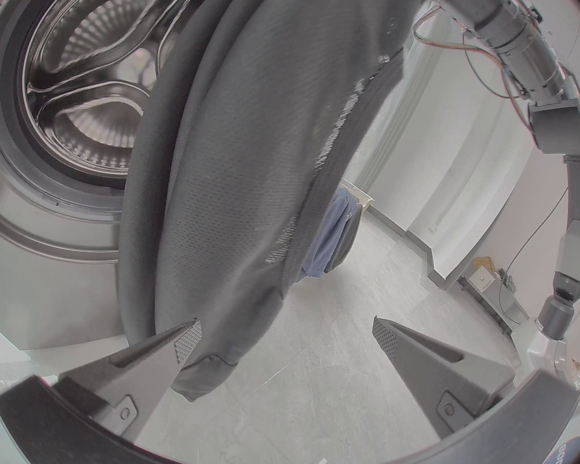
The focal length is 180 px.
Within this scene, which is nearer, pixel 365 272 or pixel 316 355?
pixel 316 355

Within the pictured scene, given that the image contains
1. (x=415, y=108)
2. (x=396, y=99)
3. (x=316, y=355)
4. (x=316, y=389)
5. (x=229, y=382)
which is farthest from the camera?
(x=415, y=108)

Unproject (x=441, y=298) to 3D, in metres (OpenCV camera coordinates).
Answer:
(1.221, 0.537, 1.182)

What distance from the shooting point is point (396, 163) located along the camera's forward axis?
196.8cm

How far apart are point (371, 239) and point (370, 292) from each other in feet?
2.501

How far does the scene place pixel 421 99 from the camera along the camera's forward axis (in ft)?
5.207

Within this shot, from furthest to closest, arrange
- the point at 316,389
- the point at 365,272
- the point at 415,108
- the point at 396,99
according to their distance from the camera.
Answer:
the point at 415,108, the point at 396,99, the point at 365,272, the point at 316,389

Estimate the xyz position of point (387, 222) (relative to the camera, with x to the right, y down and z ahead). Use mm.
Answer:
(1213, -115, 2151)

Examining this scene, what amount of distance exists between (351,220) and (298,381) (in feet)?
1.723

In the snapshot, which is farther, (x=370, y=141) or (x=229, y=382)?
(x=370, y=141)

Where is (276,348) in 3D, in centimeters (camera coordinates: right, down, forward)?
(-3.3, 30.0, 42.3)

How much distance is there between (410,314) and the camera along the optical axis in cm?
81.4

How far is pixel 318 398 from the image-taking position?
349 millimetres

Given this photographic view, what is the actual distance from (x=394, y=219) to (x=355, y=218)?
178.2 centimetres

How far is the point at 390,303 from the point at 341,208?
0.623 metres

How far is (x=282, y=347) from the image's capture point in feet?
1.425

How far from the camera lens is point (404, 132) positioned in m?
1.825

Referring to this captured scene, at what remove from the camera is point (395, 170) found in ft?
6.555

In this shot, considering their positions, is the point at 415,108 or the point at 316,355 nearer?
the point at 316,355

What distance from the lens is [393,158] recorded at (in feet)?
6.499

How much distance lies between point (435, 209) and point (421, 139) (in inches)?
32.50

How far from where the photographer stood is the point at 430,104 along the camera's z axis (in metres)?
1.545

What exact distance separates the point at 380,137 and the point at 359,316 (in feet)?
5.371
